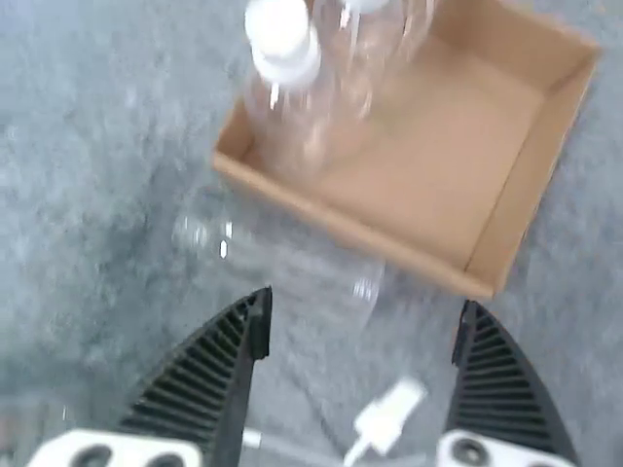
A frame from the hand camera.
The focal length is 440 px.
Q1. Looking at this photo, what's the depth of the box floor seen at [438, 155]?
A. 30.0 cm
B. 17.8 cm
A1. A. 30.0 cm

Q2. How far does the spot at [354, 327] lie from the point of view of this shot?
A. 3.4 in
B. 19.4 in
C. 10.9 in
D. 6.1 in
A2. C. 10.9 in

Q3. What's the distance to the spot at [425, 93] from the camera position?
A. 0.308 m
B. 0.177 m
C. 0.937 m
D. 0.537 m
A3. A. 0.308 m

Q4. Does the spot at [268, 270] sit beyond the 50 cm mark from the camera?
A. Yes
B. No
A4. B. No

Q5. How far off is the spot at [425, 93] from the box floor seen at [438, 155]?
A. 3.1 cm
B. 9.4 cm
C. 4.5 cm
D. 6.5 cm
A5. C. 4.5 cm

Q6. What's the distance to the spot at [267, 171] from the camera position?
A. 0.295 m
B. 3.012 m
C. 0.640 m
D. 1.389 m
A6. A. 0.295 m

